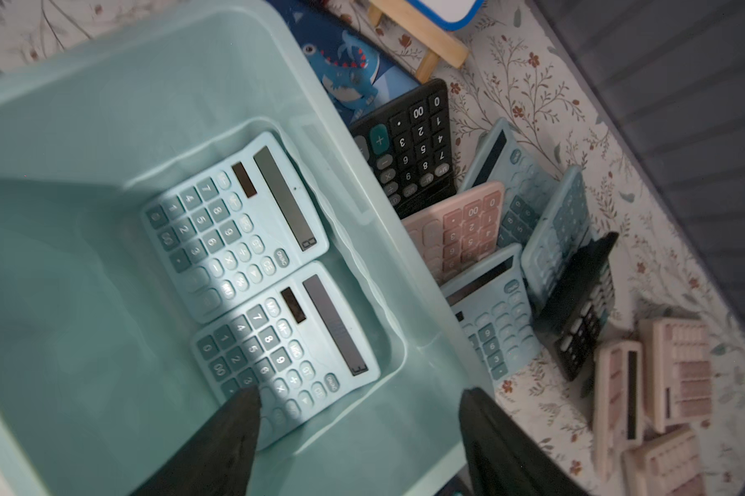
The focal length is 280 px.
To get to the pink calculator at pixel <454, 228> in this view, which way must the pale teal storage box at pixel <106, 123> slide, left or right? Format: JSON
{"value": "right"}
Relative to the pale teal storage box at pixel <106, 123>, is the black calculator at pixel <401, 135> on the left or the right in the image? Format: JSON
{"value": "right"}
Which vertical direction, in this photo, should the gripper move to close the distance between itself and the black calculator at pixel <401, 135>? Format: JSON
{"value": "up"}
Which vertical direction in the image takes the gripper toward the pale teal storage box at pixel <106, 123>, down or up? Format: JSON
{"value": "up"}
